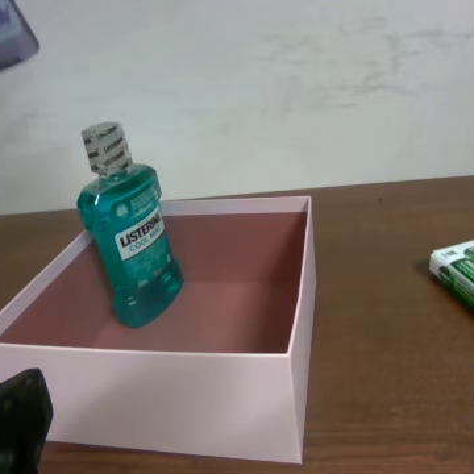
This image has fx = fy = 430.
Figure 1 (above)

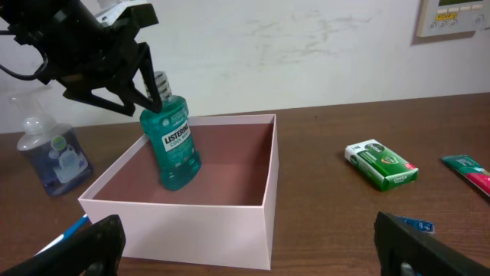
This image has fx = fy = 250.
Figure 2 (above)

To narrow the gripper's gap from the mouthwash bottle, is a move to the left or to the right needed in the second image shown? left
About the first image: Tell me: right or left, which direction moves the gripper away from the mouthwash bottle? right
